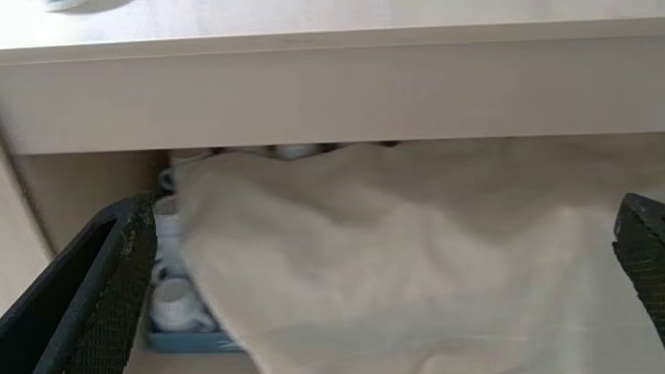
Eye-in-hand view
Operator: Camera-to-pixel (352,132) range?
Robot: 568 millimetres
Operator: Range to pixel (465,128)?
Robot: 558 millimetres
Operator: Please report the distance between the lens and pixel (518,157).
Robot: 862 millimetres
